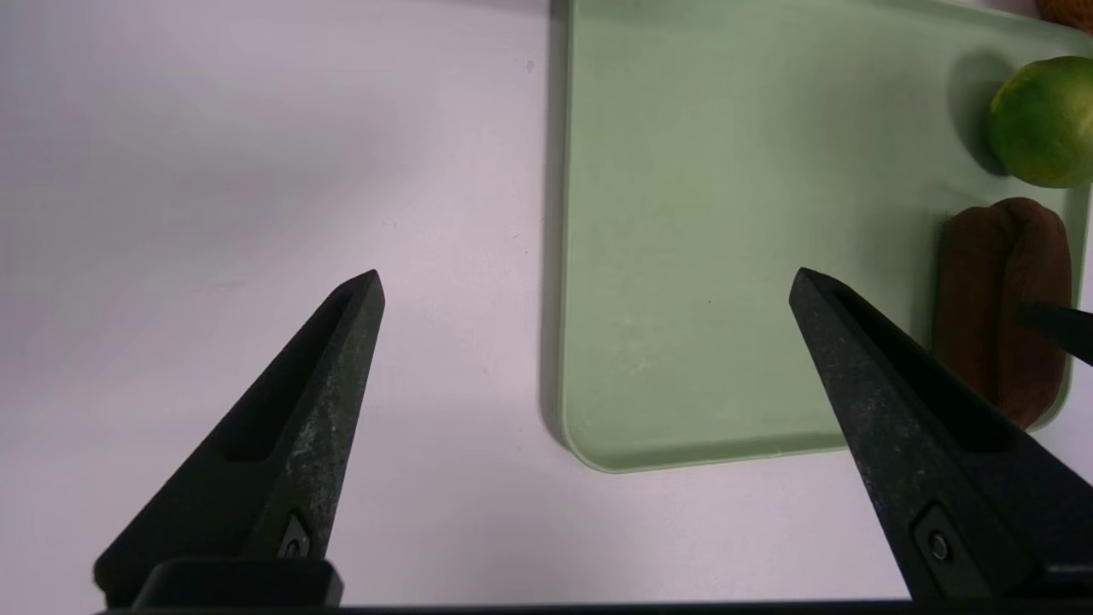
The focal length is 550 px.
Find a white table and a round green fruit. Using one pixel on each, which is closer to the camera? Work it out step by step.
White table: pixel (214, 170), depth ~ 22.8 cm
Round green fruit: pixel (1044, 120), depth ~ 31.1 cm
Depths: 22.8 < 31.1
Closer: white table
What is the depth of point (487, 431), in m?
0.270
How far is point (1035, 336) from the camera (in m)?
0.304
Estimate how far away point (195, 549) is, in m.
0.062
